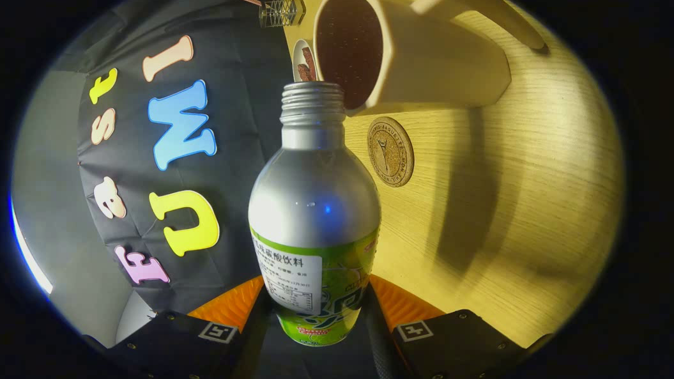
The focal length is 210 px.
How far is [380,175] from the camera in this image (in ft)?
0.948

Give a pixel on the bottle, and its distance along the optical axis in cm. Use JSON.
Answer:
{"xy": [315, 212], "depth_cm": 7.6}

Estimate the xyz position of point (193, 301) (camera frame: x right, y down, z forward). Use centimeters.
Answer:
(-69.7, 63.8, 70.8)

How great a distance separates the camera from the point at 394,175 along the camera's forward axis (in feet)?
0.853

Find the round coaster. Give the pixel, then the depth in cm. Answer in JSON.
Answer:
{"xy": [391, 152], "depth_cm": 25.4}

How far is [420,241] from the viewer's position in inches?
9.46

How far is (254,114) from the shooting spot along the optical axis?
2.124ft

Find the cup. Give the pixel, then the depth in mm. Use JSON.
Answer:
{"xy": [407, 61], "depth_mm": 61}

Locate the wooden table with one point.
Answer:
(528, 212)

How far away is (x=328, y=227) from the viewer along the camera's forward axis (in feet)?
0.252

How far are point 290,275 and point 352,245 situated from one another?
33mm

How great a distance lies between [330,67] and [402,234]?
0.248 m

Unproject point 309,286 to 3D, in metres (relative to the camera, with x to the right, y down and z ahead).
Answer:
(-0.012, 0.051, 0.086)

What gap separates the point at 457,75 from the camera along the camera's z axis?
0.237 ft

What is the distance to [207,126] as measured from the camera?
61.6 centimetres

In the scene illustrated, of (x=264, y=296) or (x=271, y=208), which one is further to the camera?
(x=264, y=296)

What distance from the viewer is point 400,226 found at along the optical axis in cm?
27.5

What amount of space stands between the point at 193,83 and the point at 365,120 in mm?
722

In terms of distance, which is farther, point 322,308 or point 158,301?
point 158,301

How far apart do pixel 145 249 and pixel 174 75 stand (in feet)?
2.924

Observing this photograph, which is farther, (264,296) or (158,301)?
(158,301)
